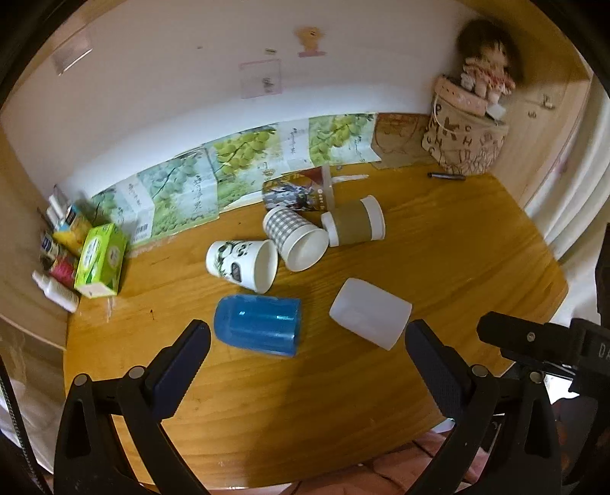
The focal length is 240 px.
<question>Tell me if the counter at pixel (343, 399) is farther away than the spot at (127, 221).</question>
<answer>No.</answer>
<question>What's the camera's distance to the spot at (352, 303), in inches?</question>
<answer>The camera is 10.3 inches from the spot at (352, 303).</answer>
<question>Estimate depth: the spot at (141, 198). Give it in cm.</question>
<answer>Around 40.0 centimetres.</answer>
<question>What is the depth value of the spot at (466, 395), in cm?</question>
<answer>About 5.2 centimetres from the camera.</answer>
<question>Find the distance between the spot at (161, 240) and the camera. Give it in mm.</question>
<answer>It's 375 millimetres away.</answer>
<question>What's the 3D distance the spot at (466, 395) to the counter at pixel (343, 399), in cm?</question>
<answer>The distance is about 23.3 centimetres.</answer>
